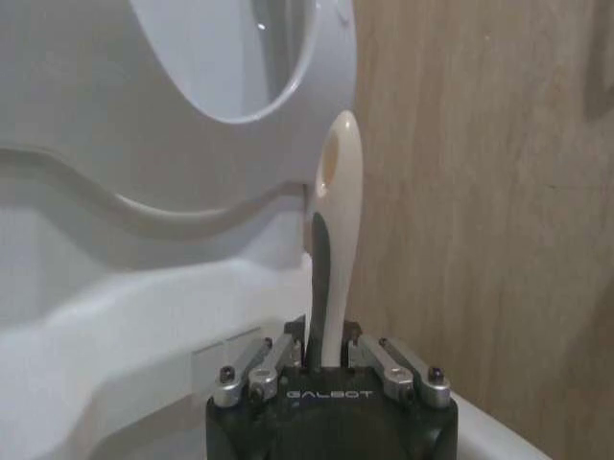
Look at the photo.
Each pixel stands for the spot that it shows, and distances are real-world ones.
> Please give distance of point <44, 124> from point <130, 346>. Reply in plain English.
Around 4.9 inches, point to point.
> Please give distance of point <218, 350> from point <136, 392>. Reply in plain English.
Around 2.8 inches, point to point.
> Please give distance of point <407, 323> from point <298, 297>. Reply in plain English.
Around 15.3 inches, point to point.
> What's the depth to point <136, 392>? Reply in plain English.
It's 8.9 inches away.
